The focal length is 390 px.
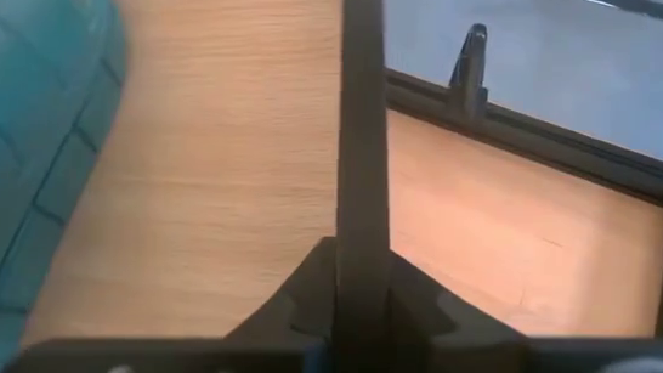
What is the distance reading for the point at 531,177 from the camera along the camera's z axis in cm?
29.1

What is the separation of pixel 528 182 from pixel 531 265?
6.2cm

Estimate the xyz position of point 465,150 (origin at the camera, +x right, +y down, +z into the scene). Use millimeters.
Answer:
(102, -28, 304)

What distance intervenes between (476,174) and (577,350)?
274 millimetres

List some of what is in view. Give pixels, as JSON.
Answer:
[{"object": "green slide", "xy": [4, 157]}, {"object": "thin black metal rail", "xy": [363, 119]}]

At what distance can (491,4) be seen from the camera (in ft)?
4.11

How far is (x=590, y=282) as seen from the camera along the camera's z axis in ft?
0.84

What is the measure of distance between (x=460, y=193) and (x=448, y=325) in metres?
0.24

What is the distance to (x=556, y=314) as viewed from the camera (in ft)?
0.81

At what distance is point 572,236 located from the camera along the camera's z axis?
0.27 metres

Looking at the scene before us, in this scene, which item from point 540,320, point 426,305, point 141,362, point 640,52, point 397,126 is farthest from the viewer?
point 640,52

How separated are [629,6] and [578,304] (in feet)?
4.54

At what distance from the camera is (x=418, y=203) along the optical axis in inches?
11.21

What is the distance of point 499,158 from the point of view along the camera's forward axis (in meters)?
0.30

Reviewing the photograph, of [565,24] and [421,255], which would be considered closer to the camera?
[421,255]

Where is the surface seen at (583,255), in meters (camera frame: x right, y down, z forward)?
(0.166, 0.046, 0.264)

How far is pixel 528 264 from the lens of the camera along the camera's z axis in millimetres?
263

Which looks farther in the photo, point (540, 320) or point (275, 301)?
point (540, 320)
